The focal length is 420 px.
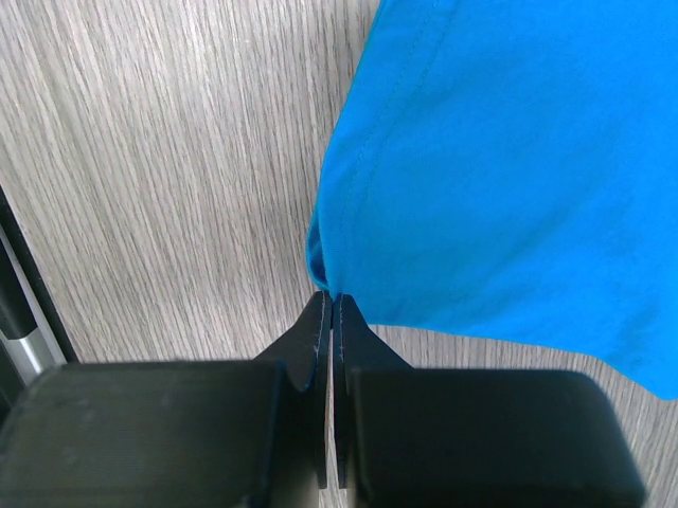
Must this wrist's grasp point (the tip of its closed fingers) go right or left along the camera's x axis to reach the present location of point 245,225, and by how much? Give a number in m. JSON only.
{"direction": "left", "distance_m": 0.033}

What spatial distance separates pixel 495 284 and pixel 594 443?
0.14 meters

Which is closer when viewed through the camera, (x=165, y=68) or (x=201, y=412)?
(x=201, y=412)

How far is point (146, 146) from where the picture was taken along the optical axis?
0.472ft

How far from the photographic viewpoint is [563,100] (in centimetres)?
13.6

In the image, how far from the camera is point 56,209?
0.15 m

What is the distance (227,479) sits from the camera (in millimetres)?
30

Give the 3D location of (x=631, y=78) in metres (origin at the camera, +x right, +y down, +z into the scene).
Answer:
(0.094, -0.057, 0.133)

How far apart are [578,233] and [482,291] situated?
0.04 m

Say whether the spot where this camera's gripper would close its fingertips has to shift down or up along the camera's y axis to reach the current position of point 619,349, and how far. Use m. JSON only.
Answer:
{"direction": "down", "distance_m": 0.023}

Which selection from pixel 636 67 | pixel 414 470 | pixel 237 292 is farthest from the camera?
pixel 237 292

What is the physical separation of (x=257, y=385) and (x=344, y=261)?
12.3cm

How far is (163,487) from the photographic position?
0.03m

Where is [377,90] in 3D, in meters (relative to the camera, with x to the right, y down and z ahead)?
(0.012, -0.054, 0.136)

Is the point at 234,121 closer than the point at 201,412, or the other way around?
the point at 201,412

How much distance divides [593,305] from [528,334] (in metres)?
0.03

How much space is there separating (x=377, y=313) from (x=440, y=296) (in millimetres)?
26

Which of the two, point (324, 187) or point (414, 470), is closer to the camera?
point (414, 470)

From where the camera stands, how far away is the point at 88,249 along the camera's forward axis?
0.16 metres

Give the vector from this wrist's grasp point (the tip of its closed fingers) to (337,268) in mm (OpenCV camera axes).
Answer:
(2, -12, 6)

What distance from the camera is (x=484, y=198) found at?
0.492 ft

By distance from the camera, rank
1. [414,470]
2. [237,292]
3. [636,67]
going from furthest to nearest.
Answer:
[237,292], [636,67], [414,470]

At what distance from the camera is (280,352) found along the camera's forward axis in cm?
9.0

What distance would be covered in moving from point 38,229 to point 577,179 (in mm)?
201

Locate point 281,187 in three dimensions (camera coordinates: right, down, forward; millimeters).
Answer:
(-22, -24, 151)

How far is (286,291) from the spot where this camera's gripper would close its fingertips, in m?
0.03

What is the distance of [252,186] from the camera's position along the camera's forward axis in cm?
15.1
